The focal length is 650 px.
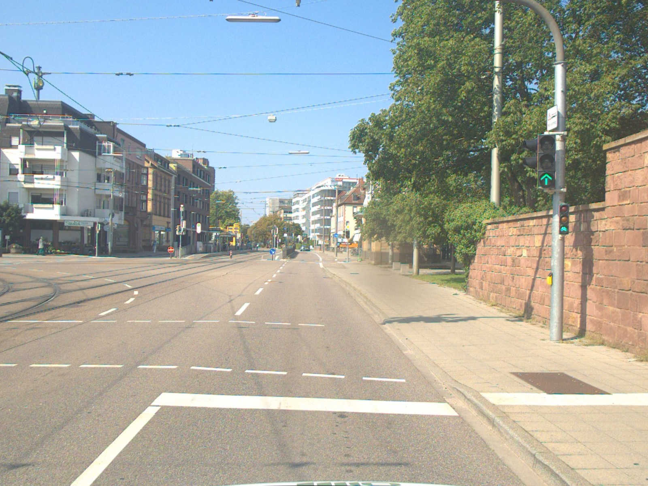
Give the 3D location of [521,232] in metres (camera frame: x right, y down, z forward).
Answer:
(4.35, -0.22, 14.53)

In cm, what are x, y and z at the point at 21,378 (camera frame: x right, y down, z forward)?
(-341, 146, 734)

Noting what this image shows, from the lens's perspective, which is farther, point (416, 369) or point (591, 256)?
point (591, 256)

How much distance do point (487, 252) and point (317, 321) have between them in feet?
19.4

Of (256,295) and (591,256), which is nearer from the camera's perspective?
(591,256)

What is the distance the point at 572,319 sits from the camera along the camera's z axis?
457 inches

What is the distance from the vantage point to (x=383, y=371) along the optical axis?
815cm

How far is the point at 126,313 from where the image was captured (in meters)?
14.3

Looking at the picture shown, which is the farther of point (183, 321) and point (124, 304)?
point (124, 304)

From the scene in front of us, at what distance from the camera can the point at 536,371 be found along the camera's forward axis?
7783 mm

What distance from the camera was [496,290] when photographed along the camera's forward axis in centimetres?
1629

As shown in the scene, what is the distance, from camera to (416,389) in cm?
722

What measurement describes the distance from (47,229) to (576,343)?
66.5 m

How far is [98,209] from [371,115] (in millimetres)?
57277

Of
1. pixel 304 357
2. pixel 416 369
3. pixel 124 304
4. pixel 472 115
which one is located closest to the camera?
pixel 416 369

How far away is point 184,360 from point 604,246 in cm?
670

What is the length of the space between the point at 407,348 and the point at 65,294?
12518 mm

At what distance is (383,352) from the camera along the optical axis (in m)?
9.73

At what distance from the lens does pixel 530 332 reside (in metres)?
11.6

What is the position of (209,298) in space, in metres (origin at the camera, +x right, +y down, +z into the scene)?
(-3.24, 1.49, 18.47)

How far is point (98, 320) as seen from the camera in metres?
12.8

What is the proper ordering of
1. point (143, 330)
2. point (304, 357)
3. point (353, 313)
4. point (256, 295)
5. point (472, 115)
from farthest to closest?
point (472, 115) → point (256, 295) → point (353, 313) → point (143, 330) → point (304, 357)

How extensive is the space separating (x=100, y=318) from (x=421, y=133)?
1250 centimetres
